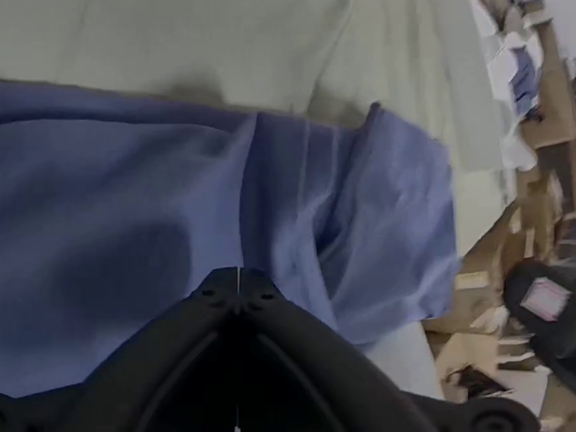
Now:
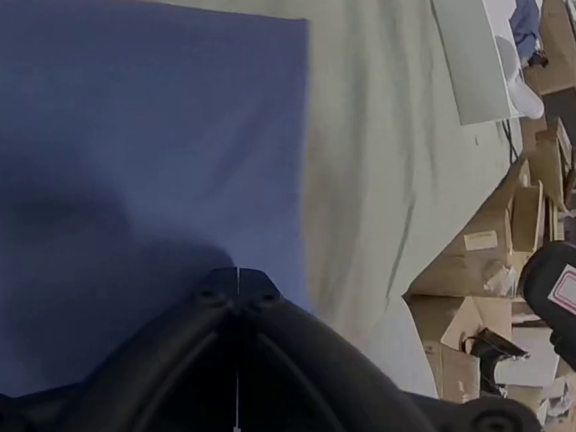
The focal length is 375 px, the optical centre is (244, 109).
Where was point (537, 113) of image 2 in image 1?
[530, 165]
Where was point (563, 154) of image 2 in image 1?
[554, 205]
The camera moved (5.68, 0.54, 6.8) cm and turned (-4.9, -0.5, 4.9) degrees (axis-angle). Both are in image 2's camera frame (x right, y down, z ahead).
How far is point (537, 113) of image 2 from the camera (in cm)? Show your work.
In image 1: (530, 165)
Lens distortion: too large to triangulate
Estimated depth ~ 39.2 cm
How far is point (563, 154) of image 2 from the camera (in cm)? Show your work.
In image 1: (554, 205)
Lens distortion: too large to triangulate
Estimated depth ~ 118.4 cm
